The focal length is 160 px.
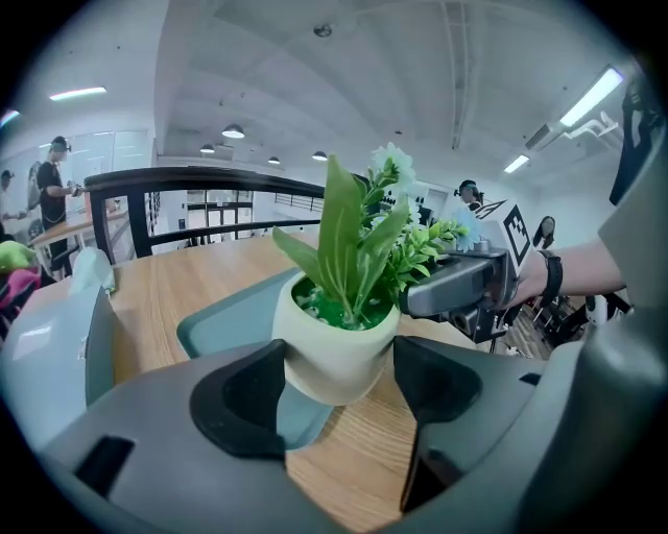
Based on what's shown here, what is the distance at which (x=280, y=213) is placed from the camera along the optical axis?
7.190 m

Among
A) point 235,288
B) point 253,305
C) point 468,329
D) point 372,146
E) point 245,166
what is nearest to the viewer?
point 468,329

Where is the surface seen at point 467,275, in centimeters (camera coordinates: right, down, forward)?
(9.7, 0.9, 9.7)

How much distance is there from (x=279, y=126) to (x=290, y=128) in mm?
406

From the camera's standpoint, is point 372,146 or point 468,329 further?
point 372,146

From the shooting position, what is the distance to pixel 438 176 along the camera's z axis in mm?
4263

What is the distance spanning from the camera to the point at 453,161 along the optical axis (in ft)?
12.421

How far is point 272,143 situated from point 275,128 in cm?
114.5

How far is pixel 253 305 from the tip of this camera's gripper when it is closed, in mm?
227

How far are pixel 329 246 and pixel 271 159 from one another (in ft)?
25.478

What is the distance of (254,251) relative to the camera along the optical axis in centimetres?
48.8

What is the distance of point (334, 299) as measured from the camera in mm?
96

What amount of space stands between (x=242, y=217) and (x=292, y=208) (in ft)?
8.221

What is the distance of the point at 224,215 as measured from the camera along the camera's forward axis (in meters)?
6.024

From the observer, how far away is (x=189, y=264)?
0.335 m

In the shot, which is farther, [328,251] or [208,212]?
[208,212]

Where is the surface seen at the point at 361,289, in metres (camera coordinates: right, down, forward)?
(0.016, 0.015, 0.095)

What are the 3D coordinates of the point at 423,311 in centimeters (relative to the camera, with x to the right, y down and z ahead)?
(5.9, 3.2, 9.7)

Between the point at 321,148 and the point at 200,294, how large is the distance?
6693 millimetres

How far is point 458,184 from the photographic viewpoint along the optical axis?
4.053m

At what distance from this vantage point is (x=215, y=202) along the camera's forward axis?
542.5cm

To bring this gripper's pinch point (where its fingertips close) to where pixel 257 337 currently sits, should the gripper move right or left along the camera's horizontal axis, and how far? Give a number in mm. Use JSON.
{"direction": "left", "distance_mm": 126}

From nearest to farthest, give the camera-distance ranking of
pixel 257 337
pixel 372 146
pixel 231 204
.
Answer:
pixel 257 337, pixel 372 146, pixel 231 204

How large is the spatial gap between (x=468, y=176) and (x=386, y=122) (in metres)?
3.067

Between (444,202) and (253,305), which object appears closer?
(253,305)

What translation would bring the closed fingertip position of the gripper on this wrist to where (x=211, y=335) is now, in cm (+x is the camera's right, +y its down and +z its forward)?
(-19.5, 5.4, 7.9)

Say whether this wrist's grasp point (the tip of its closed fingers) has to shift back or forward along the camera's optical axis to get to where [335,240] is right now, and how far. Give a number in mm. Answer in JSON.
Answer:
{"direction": "back", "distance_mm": 24}
